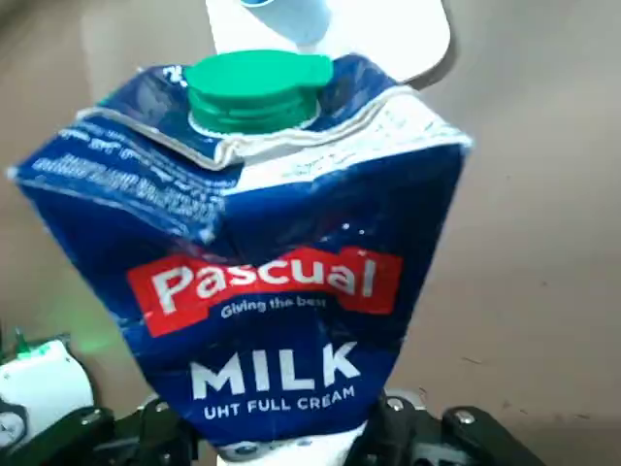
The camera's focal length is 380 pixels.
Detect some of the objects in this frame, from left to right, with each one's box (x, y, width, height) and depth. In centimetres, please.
white plastic device: [206, 0, 245, 83], 38.5 cm
light blue cup: [241, 0, 90, 46], 39.0 cm

